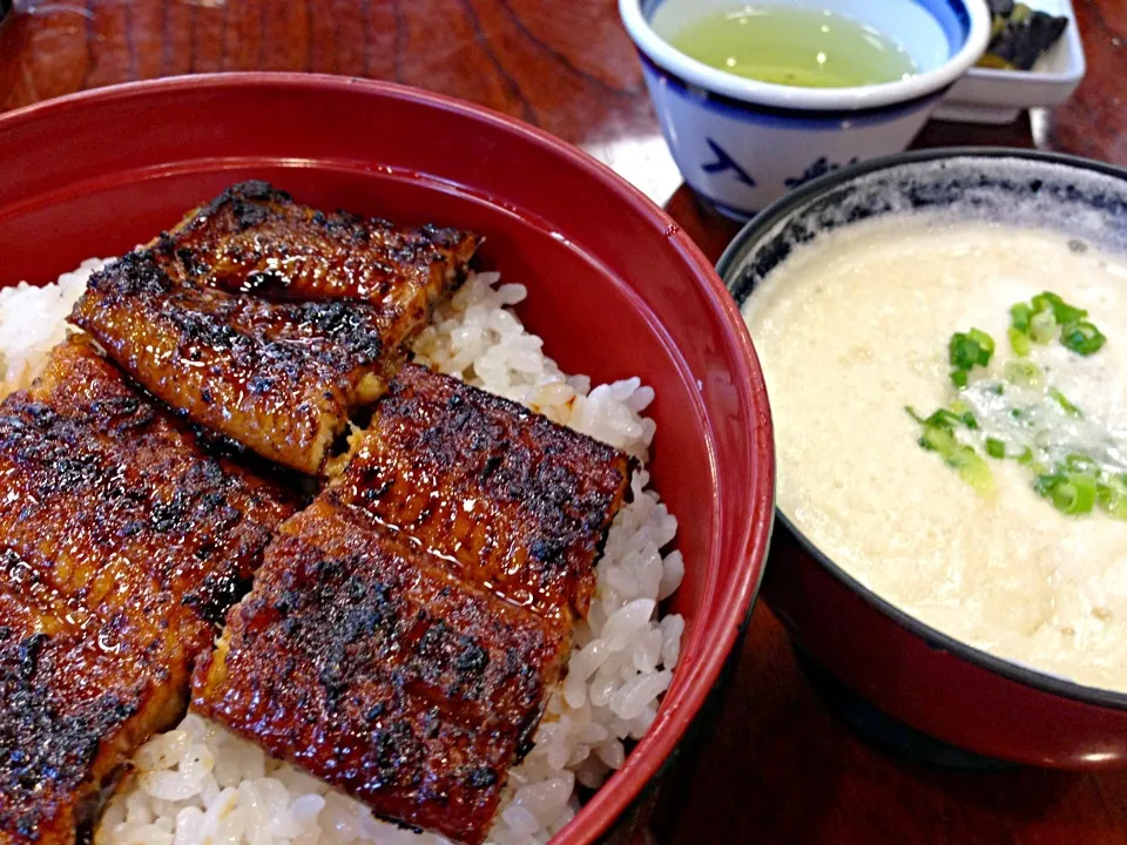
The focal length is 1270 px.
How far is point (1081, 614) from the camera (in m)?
0.223
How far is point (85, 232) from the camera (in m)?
0.255
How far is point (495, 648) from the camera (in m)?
0.198
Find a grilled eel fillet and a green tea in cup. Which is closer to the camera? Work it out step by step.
Grilled eel fillet: pixel (271, 316), depth ≈ 23.1 cm
Green tea in cup: pixel (795, 47), depth ≈ 32.5 cm
Comparison: 23.1 < 32.5
Closer to the camera: grilled eel fillet
